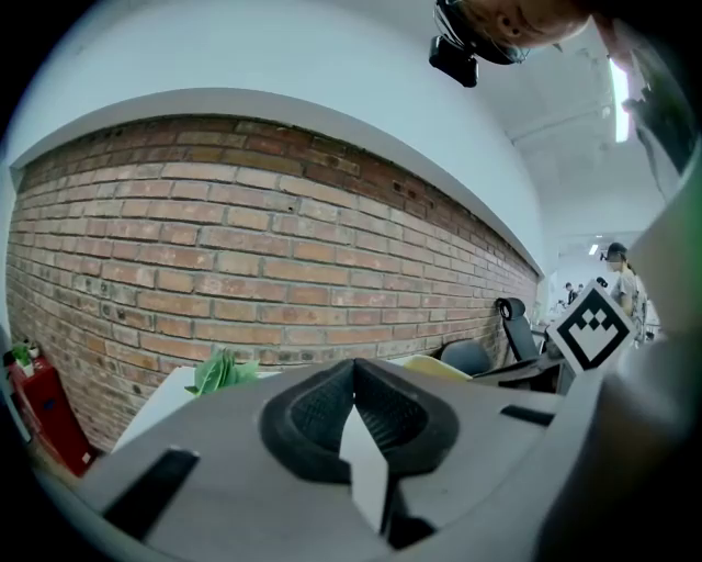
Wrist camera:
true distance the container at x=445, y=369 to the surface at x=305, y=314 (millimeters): 344
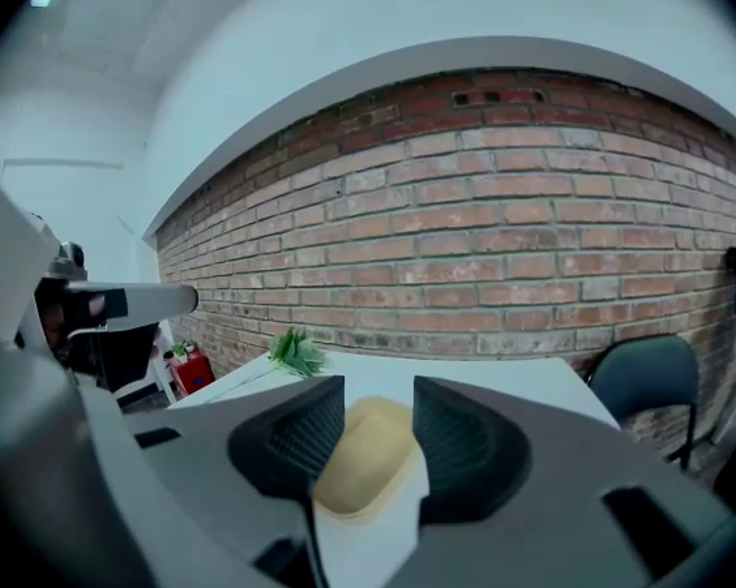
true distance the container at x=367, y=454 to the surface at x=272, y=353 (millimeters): 320
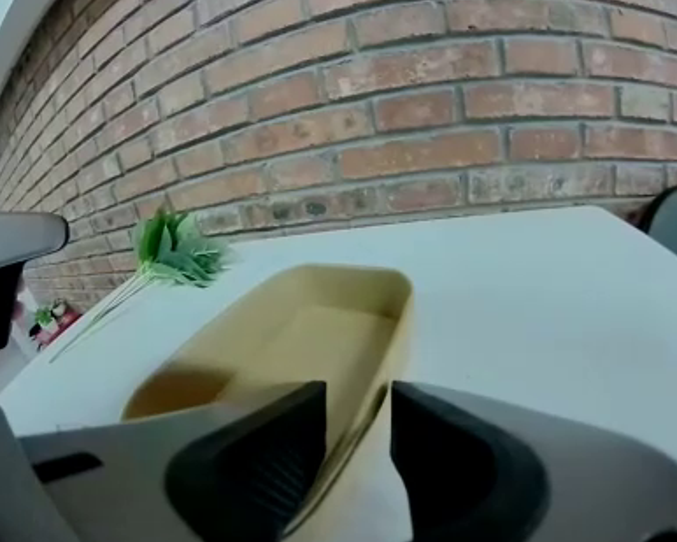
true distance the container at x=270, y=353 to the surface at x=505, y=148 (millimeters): 367
